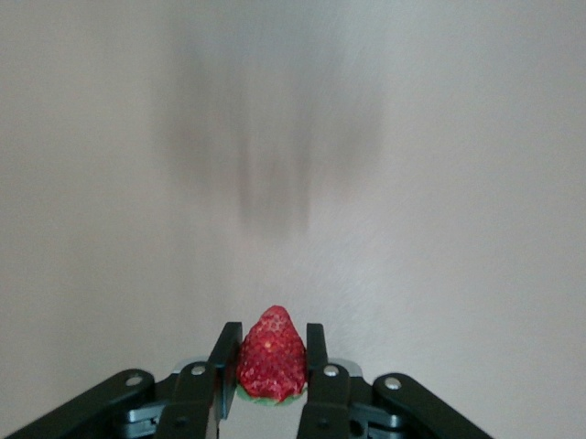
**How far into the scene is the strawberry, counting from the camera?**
12.7 cm

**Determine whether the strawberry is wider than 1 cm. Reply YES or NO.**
YES

